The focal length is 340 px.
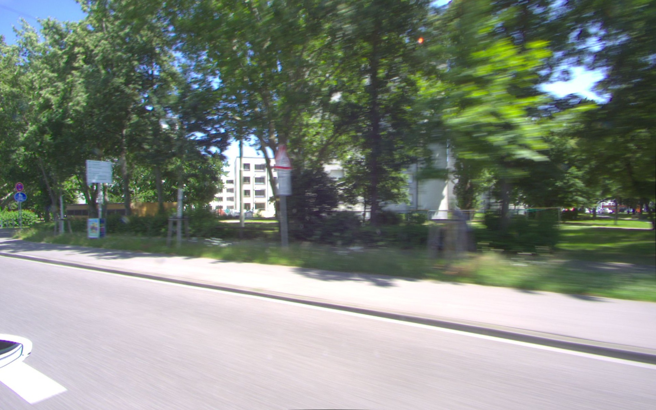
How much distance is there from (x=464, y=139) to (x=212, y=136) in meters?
9.17

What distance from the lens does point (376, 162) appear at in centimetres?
1212

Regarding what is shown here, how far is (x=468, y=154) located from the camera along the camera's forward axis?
7.17 m

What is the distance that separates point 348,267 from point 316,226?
6.56 m

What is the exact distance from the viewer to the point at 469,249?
975 cm

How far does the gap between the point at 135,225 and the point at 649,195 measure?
32755mm

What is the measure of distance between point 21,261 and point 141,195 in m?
45.6

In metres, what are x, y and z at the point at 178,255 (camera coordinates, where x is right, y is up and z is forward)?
(-5.11, -1.45, 11.42)

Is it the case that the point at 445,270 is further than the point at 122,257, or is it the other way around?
the point at 122,257

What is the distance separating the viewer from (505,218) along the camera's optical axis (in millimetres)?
11236

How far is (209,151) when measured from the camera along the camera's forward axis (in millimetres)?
12888

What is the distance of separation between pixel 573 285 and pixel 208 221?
17213mm

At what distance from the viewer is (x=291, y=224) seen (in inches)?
585

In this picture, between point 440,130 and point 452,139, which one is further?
point 440,130

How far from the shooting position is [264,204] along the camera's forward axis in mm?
79012

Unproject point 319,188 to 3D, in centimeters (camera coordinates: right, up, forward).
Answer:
(-36, 94, 1444)

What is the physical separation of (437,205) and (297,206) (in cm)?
3606

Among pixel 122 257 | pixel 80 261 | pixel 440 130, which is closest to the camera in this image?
pixel 440 130

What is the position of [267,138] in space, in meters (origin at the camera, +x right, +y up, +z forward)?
(-2.97, 3.40, 16.43)

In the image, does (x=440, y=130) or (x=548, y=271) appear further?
(x=440, y=130)

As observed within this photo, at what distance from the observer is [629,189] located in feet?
75.4

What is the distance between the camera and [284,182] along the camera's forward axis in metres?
10.2

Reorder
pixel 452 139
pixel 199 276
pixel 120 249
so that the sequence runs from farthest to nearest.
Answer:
pixel 120 249 > pixel 199 276 > pixel 452 139
